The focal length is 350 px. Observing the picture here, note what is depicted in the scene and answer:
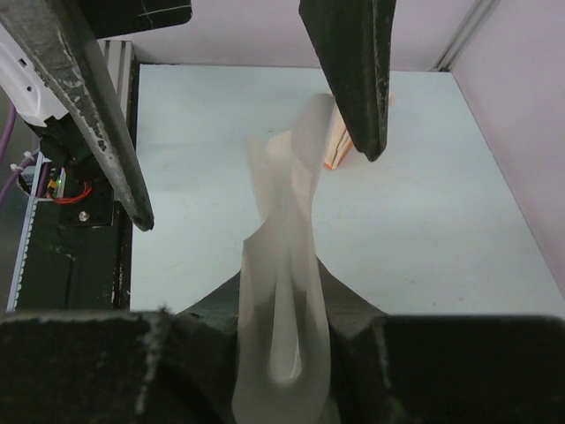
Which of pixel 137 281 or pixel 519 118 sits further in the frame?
pixel 519 118

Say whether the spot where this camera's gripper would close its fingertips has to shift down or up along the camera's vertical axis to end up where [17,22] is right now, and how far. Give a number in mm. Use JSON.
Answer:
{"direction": "up", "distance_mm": 64}

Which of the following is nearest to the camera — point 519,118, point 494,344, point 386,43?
point 494,344

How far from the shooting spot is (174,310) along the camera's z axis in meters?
0.48

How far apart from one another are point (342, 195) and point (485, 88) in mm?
433

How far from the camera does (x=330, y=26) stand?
115 mm

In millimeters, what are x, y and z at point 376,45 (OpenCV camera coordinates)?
(29, -54, 110)

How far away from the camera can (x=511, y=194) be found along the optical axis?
678mm

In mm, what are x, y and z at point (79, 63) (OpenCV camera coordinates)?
(-56, -41, 93)

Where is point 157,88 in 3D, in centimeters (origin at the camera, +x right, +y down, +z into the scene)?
(-24.9, -24.2, 66.3)

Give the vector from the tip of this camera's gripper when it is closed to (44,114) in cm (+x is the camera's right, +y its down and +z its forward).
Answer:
(-28.4, -13.4, 25.3)

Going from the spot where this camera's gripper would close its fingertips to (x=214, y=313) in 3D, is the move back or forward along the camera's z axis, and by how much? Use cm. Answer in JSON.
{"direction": "back", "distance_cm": 7.1}

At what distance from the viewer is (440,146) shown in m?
0.71

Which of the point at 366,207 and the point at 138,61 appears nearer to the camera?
the point at 366,207

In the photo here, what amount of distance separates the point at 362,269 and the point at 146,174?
38.9 centimetres

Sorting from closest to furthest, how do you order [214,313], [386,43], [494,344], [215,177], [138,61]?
[494,344]
[214,313]
[386,43]
[215,177]
[138,61]

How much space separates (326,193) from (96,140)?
0.53 meters

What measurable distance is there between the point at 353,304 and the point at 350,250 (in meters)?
0.49

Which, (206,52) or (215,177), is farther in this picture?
(206,52)

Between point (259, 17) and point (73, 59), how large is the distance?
70.8 cm

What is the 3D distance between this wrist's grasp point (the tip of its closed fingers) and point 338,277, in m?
0.41

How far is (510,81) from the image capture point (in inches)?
26.96

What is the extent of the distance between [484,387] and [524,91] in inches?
31.68

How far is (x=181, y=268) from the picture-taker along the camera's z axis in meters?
0.51

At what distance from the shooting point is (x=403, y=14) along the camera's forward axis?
740mm

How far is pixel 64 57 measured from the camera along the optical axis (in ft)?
0.30

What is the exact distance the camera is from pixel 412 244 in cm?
59.2
